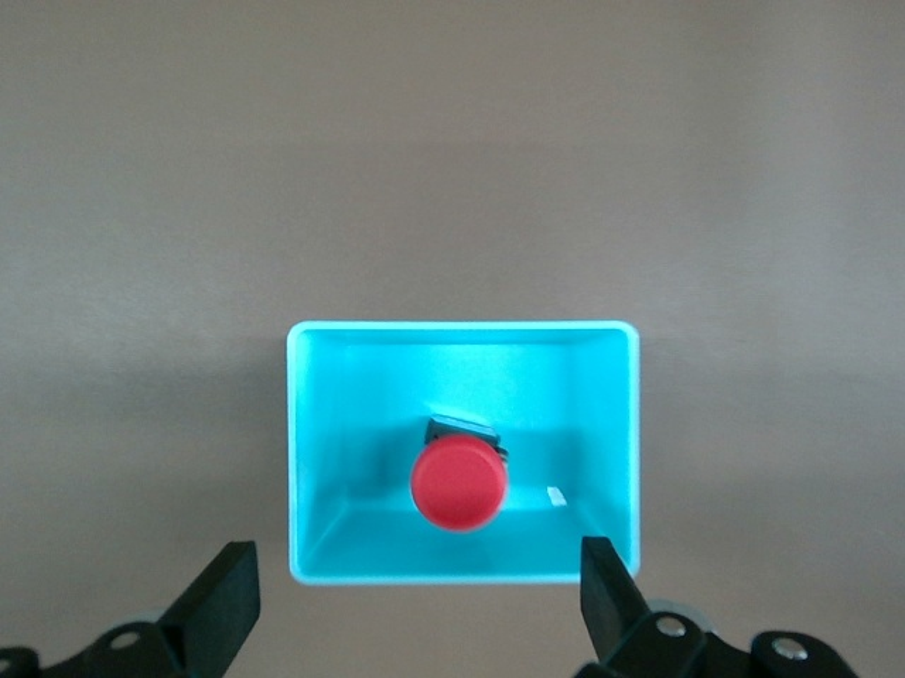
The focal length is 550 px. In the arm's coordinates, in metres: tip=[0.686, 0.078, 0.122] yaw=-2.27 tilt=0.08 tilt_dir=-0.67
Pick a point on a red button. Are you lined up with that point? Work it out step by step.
Red button: pixel (461, 483)
Spot straight below the gripper: (431, 500)
Error right in the image ≈ 0.012 m
Error up in the image ≈ 0.006 m
Image right, in the arm's axes = (cos(yaw), sin(yaw)) = (cos(-2.27), sin(-2.27)) = (-0.644, -0.765)
Image up, in the arm's axes = (-sin(yaw), cos(yaw)) = (0.765, -0.644)
Move = error right × image right + error up × image up = 0.012 × (-0.644, -0.765) + 0.006 × (0.765, -0.644) = (-0.003, -0.013) m
New position = tip + move = (0.686, 0.078) + (-0.003, -0.013) = (0.683, 0.065) m
Distance to move = √((-0.003)² + (-0.013)²) = 0.013 m
Lined up (within 0.02 m)? 0.013 < 0.02, so yes
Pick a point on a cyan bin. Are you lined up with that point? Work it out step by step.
Cyan bin: pixel (461, 334)
Spot straight below the gripper: (431, 500)
Error right in the image ≈ 0.014 m
Error up in the image ≈ 0.066 m
Image right, in the arm's axes = (cos(yaw), sin(yaw)) = (cos(-2.27), sin(-2.27)) = (-0.644, -0.765)
Image up, in the arm's axes = (-sin(yaw), cos(yaw)) = (0.765, -0.644)
Move = error right × image right + error up × image up = 0.014 × (-0.644, -0.765) + 0.066 × (0.765, -0.644) = (0.041, -0.053) m
New position = tip + move = (0.686, 0.078) + (0.041, -0.053) = (0.727, 0.025) m
Distance to move = √(0.041² + (-0.053)²) = 0.067 m
Lined up (within 0.02 m)? 0.067 ≥ 0.02, so no
